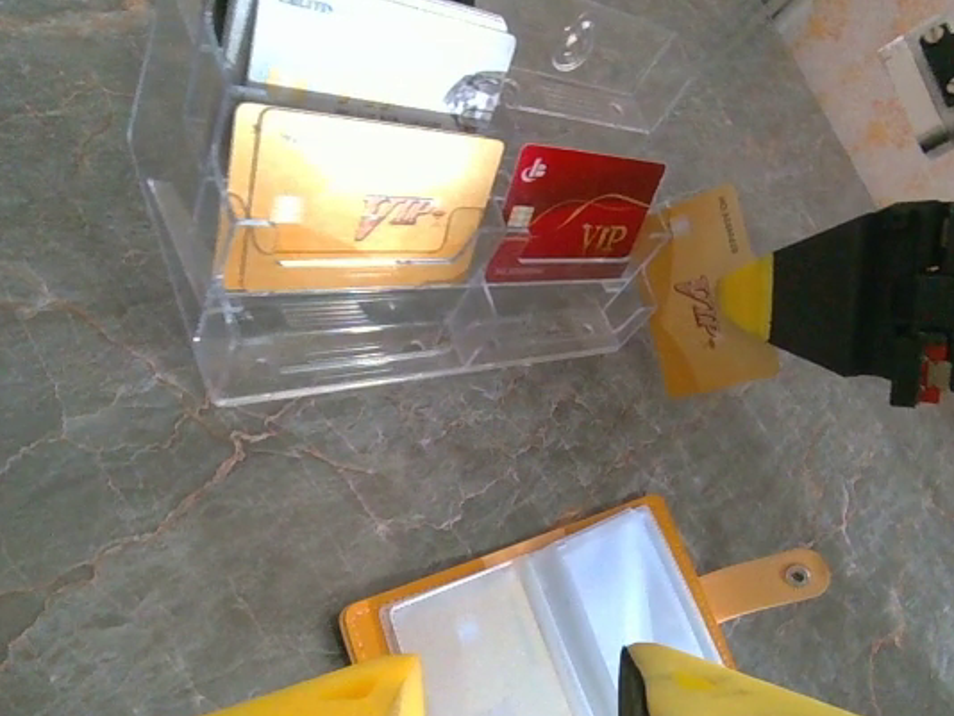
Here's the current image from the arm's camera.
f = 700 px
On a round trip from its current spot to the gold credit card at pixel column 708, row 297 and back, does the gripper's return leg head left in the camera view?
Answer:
yes
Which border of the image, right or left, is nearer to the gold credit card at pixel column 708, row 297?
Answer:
right
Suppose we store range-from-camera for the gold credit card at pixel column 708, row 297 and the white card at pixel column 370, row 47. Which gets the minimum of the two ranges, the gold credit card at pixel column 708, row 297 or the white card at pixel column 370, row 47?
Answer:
the white card
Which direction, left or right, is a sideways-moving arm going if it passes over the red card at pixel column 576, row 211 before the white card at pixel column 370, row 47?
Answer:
left
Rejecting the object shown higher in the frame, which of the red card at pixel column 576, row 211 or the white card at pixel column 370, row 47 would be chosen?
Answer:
the red card
